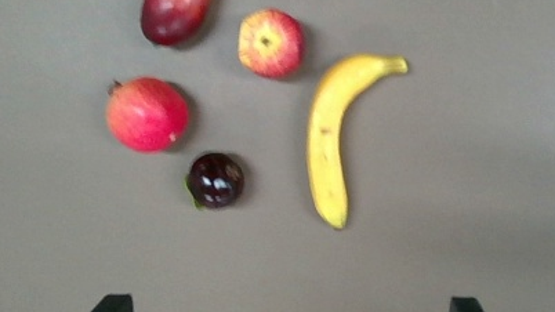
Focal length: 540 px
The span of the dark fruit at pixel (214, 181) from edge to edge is 5.8 cm.
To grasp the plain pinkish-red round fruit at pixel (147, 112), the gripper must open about 7.9 cm.
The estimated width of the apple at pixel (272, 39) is 6.3 cm.
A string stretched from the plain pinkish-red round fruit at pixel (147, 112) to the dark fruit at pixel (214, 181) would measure 9.6 cm.
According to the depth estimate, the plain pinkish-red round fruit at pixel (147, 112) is 53.0 cm from the camera.
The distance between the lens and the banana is 54.9 cm.
